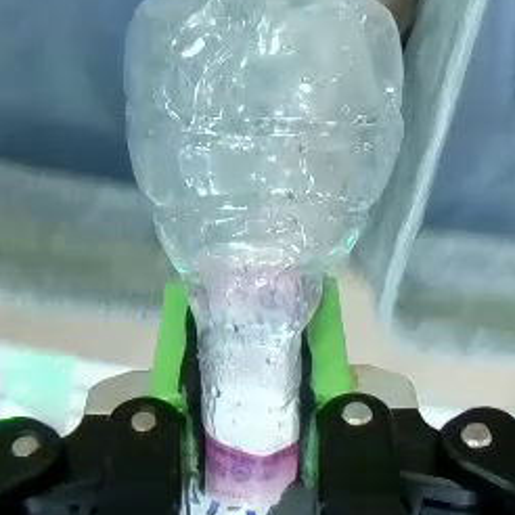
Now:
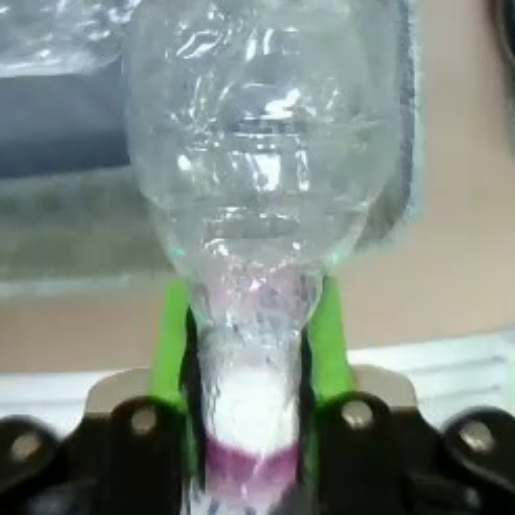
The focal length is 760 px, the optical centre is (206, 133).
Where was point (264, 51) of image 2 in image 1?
moved
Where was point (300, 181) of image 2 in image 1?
moved
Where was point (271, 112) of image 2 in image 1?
moved
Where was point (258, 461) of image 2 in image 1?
moved
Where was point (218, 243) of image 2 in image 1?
moved
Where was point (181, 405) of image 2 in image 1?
on the gripper
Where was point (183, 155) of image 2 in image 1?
moved
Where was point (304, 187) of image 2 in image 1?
moved
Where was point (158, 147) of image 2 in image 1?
moved
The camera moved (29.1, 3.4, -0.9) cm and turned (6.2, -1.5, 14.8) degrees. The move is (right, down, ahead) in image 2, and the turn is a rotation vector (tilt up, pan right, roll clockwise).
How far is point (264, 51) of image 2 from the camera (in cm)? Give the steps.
In image 1: it moved, so can't triangulate
Estimated depth ≈ 12.9 cm
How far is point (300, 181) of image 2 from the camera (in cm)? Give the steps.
In image 1: it moved, so can't triangulate
Estimated depth ≈ 13.0 cm
